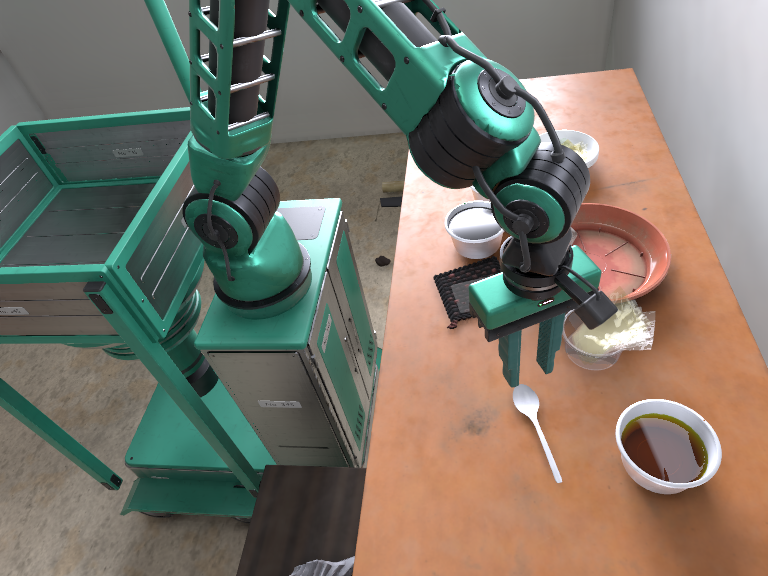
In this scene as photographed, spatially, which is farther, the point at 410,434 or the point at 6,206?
the point at 6,206

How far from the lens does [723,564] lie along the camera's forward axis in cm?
61.3

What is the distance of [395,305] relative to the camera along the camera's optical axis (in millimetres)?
966

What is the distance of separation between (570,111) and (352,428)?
92.5cm

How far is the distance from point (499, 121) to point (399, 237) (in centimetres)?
68.4

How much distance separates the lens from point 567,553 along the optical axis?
64.7 cm

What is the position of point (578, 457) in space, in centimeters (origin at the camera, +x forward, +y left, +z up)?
(72.4, -26.5, -23.1)

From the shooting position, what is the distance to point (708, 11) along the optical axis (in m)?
1.316

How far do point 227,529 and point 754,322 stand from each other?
1.417 metres

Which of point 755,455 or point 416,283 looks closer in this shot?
point 755,455

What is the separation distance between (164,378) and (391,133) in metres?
2.135

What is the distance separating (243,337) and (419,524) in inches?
16.96

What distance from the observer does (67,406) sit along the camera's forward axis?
1886 millimetres

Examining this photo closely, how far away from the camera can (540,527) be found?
0.672m

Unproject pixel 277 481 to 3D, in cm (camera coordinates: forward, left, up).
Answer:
(109.3, 21.9, -39.8)

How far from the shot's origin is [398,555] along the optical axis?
2.219ft

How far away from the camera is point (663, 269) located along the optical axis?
2.852 feet

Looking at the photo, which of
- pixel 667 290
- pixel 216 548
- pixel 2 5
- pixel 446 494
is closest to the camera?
pixel 446 494

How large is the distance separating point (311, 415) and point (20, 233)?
73.0cm

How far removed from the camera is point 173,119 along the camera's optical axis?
1.080 metres

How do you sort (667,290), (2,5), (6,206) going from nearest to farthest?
1. (667,290)
2. (6,206)
3. (2,5)

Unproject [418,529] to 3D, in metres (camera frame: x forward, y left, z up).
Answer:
(0.694, -0.045, -0.315)

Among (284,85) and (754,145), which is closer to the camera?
(754,145)
